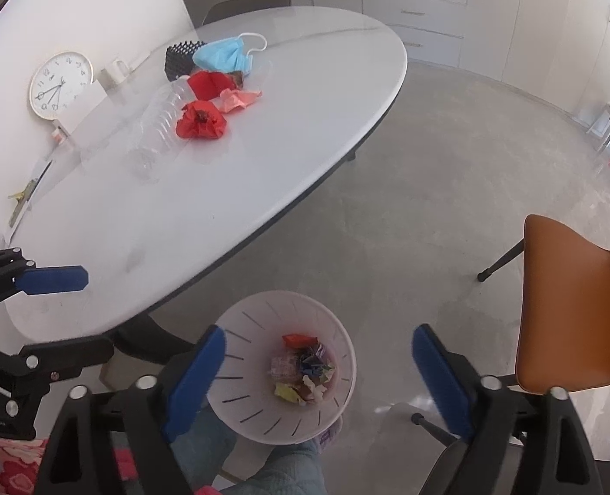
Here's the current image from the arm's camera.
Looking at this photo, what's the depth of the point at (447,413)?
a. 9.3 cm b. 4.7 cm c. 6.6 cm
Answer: c.
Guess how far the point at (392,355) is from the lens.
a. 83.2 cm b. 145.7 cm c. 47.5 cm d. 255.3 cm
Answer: a.
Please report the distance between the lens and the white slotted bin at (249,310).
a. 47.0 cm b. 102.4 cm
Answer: a.
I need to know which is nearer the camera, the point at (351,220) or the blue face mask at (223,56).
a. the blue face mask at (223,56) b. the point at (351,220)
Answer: a.
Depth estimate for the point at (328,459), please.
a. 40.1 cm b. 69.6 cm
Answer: b.
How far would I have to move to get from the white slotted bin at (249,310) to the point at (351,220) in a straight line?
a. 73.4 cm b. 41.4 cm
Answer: a.
